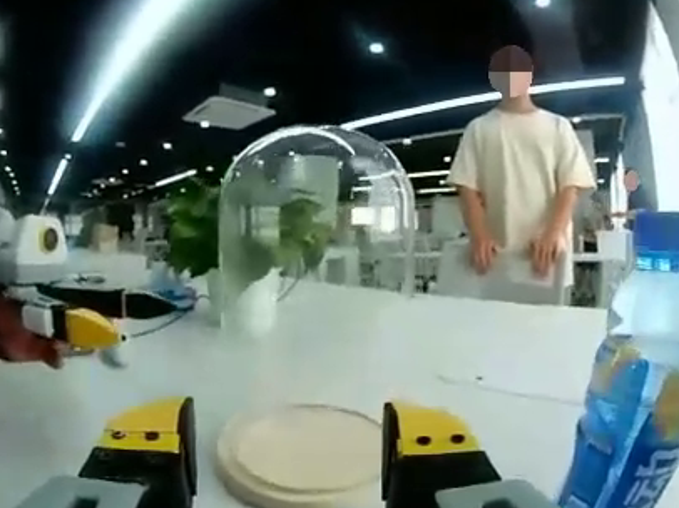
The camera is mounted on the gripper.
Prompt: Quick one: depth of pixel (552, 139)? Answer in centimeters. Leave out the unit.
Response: 105.6

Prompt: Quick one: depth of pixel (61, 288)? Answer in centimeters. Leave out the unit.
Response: 26.4

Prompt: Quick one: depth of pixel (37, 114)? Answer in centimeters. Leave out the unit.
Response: 300.2

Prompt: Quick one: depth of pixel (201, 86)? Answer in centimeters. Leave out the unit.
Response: 343.2

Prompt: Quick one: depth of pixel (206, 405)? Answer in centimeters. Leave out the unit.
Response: 36.2

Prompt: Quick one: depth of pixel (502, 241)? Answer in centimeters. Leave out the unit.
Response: 118.8

